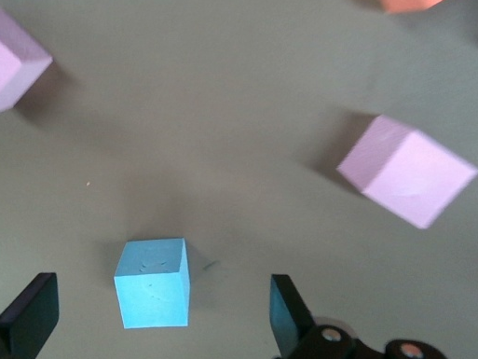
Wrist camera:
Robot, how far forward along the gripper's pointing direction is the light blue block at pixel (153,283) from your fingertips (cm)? 15 centimeters
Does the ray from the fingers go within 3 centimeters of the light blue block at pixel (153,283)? No
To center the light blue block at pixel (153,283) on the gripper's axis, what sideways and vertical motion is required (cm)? Left: 2 centimeters / down: 6 centimeters
